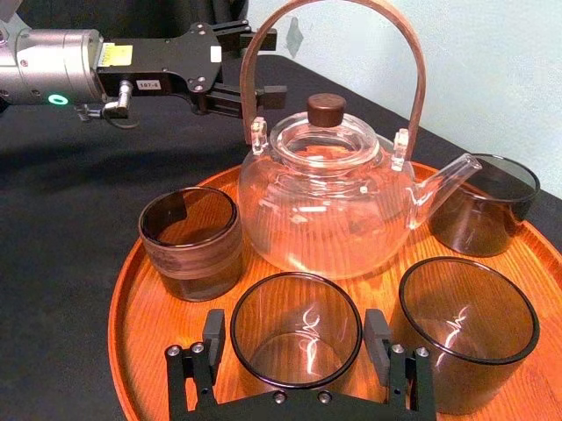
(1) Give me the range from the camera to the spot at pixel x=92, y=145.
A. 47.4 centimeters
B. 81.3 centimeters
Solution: A.
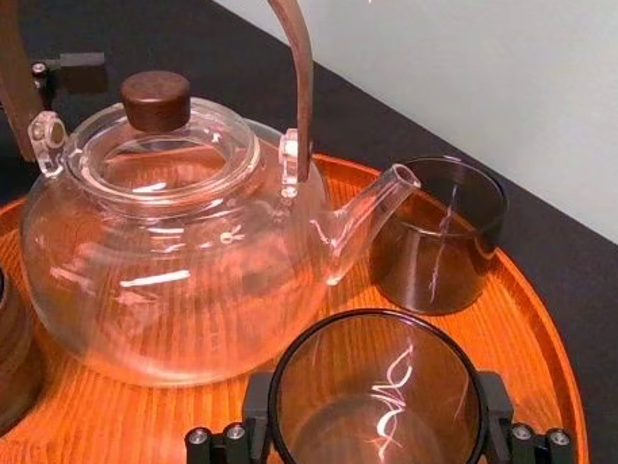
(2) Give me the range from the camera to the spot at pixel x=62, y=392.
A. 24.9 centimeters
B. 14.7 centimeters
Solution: A.
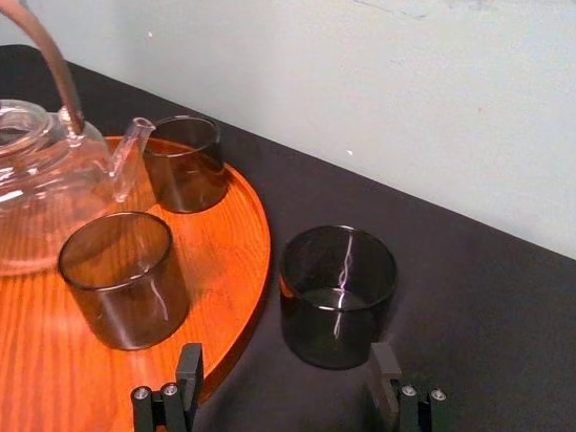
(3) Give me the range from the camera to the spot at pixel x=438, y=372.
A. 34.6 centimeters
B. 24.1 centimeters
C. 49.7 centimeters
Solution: B.
